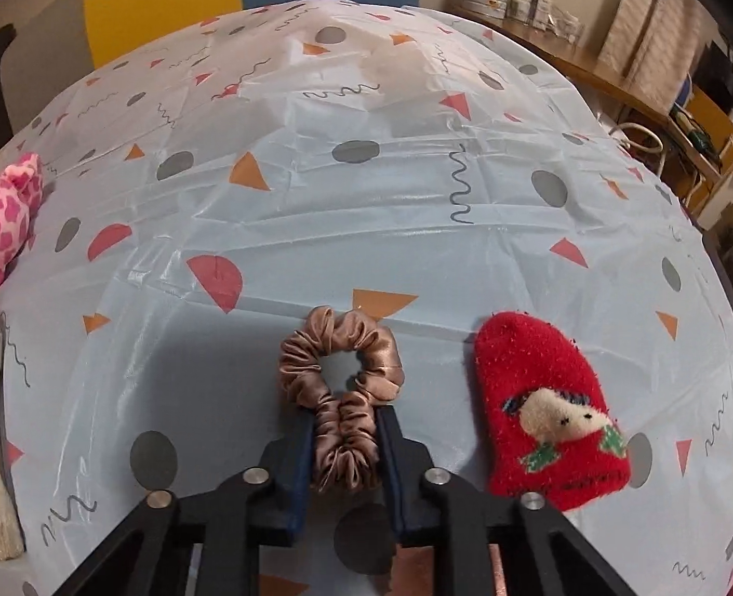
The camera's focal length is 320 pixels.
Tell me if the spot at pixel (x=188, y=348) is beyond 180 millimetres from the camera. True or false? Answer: False
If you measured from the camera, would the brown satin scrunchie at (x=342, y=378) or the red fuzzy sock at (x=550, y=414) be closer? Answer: The red fuzzy sock
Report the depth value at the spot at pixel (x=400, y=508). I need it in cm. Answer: Approx. 6.5 centimetres
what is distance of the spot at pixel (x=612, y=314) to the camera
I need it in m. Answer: Approx. 0.153 metres
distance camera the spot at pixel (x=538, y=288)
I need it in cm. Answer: Approx. 15.7 centimetres
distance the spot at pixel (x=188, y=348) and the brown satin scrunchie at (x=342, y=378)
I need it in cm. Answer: Approx. 7.4 centimetres
